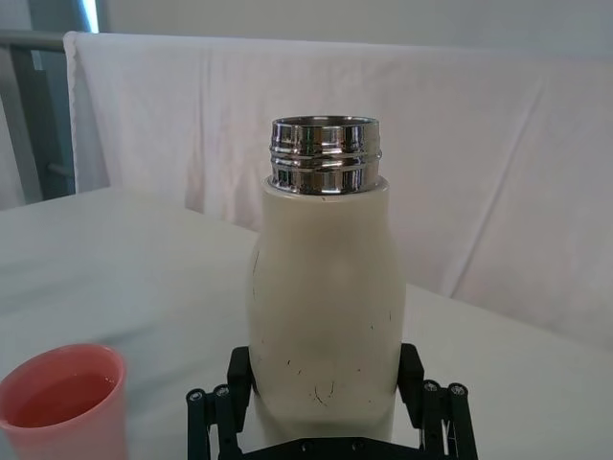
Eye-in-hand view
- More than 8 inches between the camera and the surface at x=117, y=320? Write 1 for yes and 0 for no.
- 1
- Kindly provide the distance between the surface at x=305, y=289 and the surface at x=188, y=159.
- 27.7 inches
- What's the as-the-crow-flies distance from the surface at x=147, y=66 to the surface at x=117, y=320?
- 22.0 inches
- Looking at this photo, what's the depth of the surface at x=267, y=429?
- 6.1 inches
